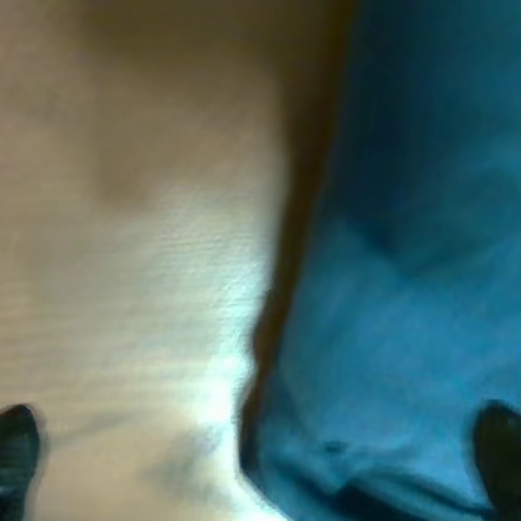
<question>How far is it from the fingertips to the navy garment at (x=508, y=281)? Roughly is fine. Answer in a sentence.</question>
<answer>The distance from the fingertips to the navy garment at (x=508, y=281) is 128 mm.</answer>
